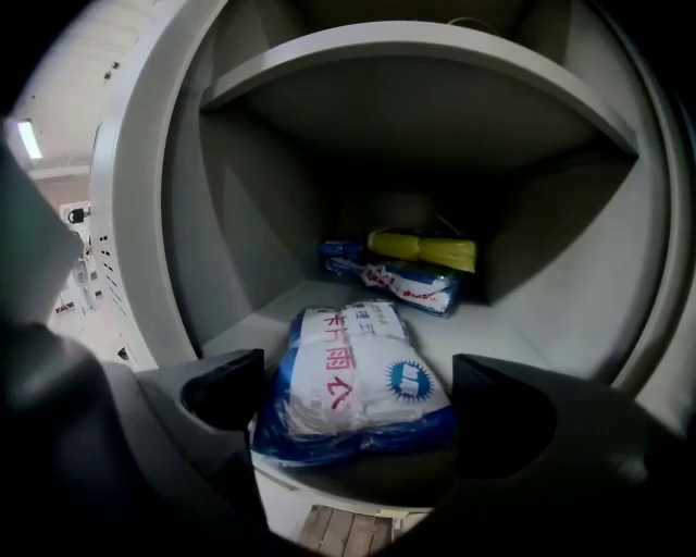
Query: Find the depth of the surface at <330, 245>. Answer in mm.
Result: about 322 mm
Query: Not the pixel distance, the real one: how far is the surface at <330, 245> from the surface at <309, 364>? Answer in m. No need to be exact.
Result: about 0.27 m
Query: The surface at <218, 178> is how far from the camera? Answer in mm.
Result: about 103 mm
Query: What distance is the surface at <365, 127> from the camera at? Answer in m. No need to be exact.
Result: about 0.15 m
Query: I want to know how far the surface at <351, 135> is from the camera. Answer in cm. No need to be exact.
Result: about 17 cm
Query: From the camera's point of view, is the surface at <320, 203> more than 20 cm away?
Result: yep
